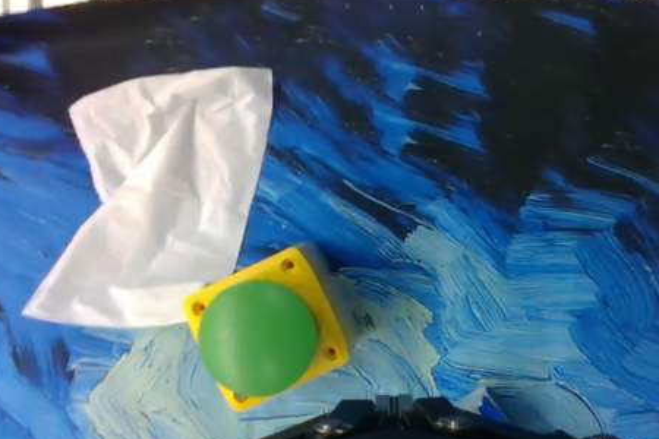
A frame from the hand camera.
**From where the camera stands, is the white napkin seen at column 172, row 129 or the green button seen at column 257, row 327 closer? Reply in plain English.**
The green button, I think.

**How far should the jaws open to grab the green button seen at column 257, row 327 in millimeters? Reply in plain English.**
Something like 58 mm.

